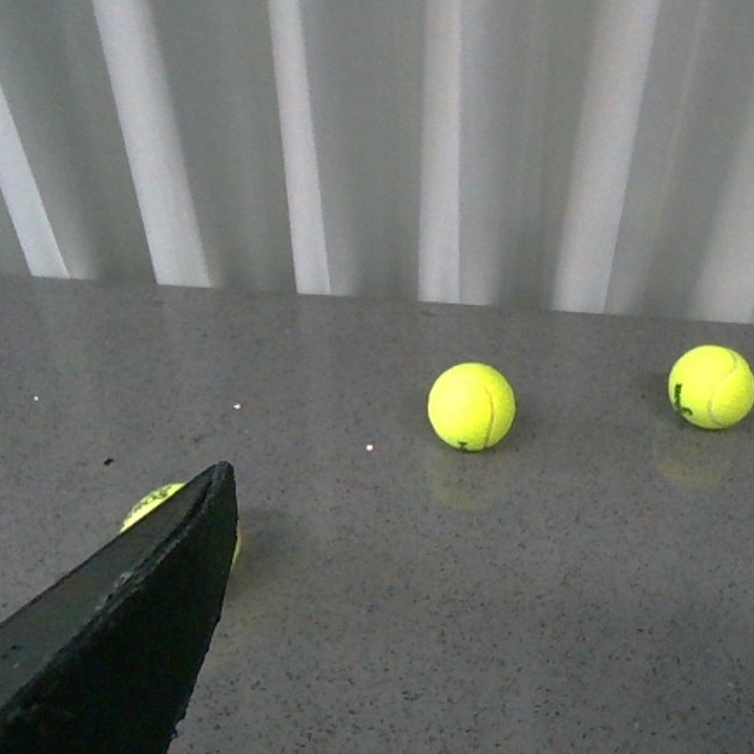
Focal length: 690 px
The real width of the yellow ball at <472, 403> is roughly 6.5 cm.
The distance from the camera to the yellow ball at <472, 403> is 51.5 cm.
